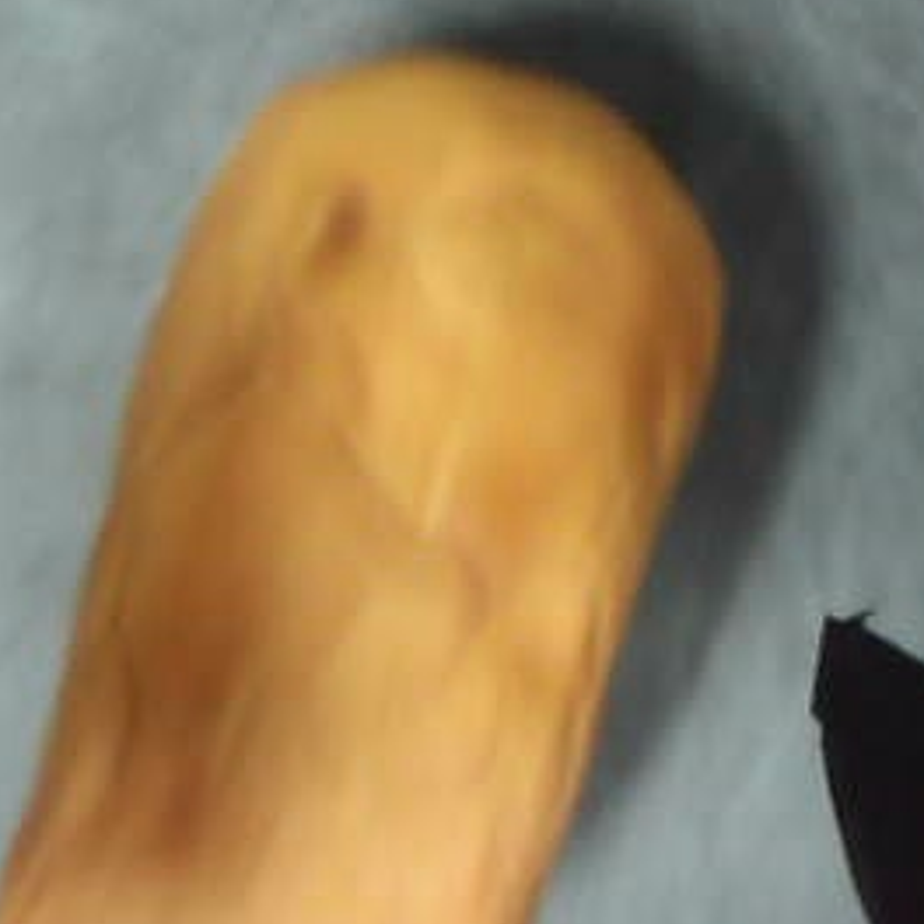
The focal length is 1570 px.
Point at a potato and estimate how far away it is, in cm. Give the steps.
Location: (435, 344)
Opposite edges: (108, 517), (603, 679)
Size in the image = √((603 - 108)² + (679 - 517)²) = 521 px
Real size ≈ 4.1 cm
Depth = focal length · real size / size in the image = 1570 · 4.1 / 521 = 12.4 cm
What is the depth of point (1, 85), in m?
0.174
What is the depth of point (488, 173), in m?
0.124
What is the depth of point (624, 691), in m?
0.160
